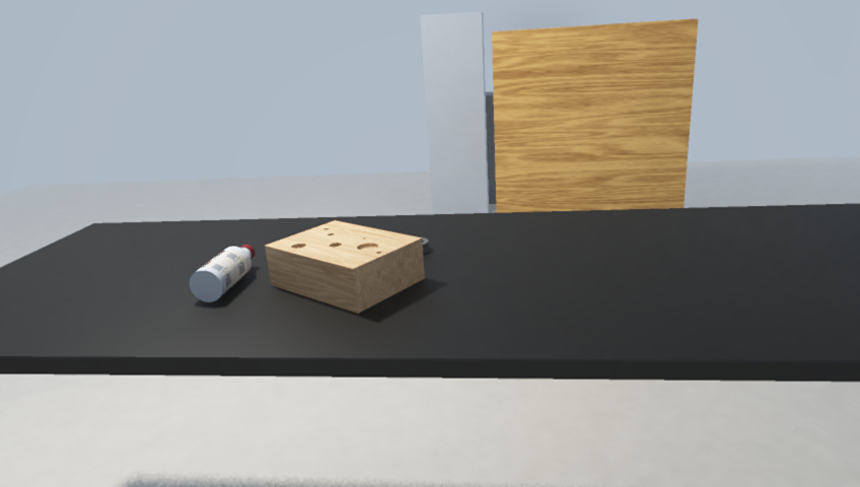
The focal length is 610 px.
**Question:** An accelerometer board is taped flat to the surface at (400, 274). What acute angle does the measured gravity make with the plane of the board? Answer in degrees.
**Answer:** 0

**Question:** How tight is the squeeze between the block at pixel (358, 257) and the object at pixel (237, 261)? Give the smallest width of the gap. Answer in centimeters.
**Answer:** 5

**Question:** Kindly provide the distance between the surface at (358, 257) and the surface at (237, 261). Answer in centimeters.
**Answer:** 25

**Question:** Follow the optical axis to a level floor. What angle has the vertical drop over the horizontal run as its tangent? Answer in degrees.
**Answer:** 19

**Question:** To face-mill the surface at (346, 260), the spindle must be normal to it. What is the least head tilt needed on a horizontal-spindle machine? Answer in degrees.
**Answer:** 90

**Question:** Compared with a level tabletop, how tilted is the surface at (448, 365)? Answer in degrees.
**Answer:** 89

